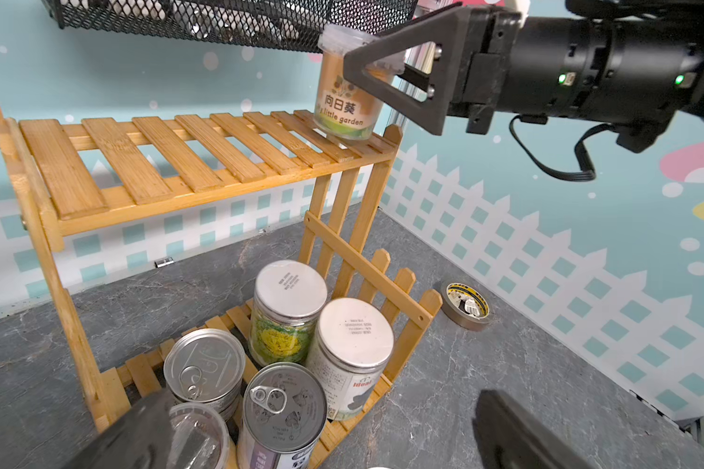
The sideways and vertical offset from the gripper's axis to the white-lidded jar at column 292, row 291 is 32 millimetres to the left and 130 millimetres down.
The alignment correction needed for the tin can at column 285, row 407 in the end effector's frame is 30 millimetres to the left and 165 millimetres down.
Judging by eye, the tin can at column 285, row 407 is 277 millimetres from the camera.
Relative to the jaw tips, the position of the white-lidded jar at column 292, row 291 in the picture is higher.
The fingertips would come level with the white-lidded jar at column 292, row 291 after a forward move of 230 millimetres.
